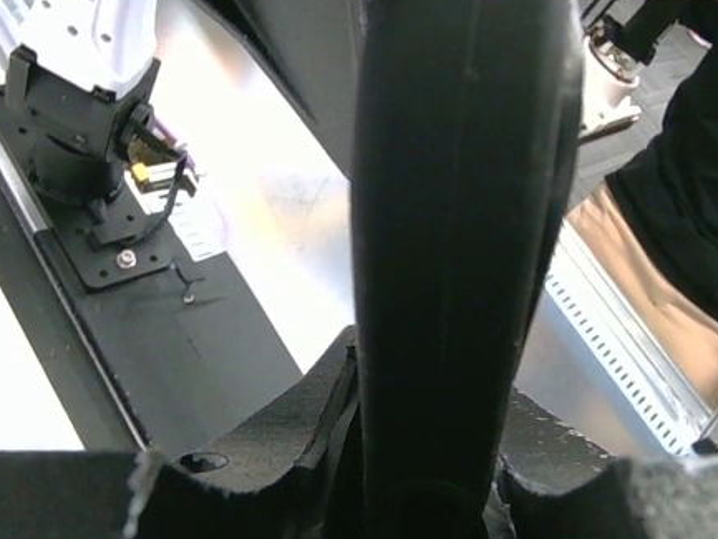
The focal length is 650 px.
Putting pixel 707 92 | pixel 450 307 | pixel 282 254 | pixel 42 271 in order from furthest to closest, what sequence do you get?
pixel 707 92 > pixel 282 254 > pixel 42 271 > pixel 450 307

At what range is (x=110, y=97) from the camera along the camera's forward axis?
0.414m

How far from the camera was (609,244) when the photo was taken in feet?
2.718

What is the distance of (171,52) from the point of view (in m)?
0.619

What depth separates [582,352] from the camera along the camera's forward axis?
69.0cm

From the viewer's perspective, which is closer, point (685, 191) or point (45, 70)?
point (45, 70)

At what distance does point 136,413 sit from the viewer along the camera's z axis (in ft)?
1.436

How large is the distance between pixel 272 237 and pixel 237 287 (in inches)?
2.52

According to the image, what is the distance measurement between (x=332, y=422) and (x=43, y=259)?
1.403ft

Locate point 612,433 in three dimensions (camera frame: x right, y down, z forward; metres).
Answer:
(0.261, 0.168, 0.649)

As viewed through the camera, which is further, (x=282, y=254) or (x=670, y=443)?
(x=670, y=443)

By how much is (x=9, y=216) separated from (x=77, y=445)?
0.551 feet

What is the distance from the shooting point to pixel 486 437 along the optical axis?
0.221ft

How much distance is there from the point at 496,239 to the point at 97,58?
0.402 metres

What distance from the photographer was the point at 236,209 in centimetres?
56.4

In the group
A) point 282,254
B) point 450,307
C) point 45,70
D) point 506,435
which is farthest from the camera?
point 282,254

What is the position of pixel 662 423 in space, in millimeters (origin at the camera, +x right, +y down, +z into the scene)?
(336, 171, 694)

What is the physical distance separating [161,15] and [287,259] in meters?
0.281

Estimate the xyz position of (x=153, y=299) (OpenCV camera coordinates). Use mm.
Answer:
(-148, 21, 484)

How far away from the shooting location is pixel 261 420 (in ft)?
0.302

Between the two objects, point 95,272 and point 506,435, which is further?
point 95,272

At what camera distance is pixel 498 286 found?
57 millimetres

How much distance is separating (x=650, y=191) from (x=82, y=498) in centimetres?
93.2
